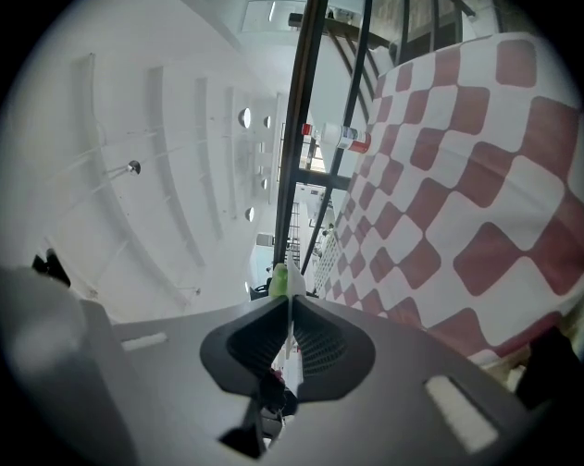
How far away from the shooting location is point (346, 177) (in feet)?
2.06

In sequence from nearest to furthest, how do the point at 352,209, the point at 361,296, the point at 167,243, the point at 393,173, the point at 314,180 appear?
the point at 393,173, the point at 361,296, the point at 352,209, the point at 314,180, the point at 167,243

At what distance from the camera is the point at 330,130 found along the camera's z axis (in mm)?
325

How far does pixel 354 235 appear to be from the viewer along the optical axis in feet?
1.54

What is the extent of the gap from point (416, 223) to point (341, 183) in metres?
0.47

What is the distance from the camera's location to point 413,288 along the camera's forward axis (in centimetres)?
20.5

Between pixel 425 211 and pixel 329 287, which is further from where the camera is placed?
pixel 329 287

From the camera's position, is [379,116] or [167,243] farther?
[167,243]

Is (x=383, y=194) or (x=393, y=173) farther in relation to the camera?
(x=383, y=194)

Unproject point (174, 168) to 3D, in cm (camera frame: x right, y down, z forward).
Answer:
(-284.6, -153.5, 263.5)

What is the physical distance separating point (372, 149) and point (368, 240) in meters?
0.30

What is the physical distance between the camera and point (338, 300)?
52.5 cm

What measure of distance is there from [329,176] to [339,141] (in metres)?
0.28

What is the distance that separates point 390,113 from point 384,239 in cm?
36.0

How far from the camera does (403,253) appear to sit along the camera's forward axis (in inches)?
9.71

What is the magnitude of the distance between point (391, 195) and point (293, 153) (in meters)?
0.42

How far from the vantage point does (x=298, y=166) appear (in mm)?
591

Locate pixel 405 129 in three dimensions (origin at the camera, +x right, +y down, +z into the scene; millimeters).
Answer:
(267, -243, 226)

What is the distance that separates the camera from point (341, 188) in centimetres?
64.5

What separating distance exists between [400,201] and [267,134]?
6.92 m

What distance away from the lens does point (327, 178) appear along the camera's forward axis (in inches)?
24.57

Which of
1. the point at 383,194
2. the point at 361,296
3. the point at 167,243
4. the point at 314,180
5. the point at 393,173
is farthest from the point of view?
the point at 167,243

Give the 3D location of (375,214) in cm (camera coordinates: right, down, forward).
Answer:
(23.7, -5.4, 36.2)
